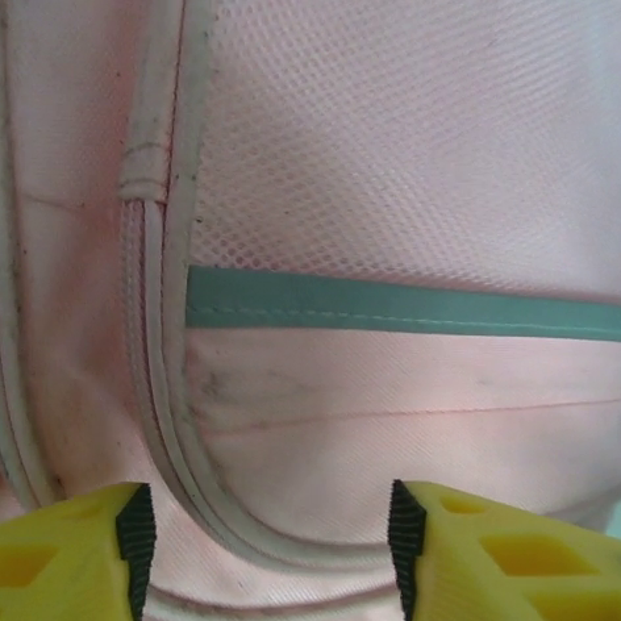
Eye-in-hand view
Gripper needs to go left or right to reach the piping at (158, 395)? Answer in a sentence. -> Relative to my fingers, the piping at (158, 395) is on my left.
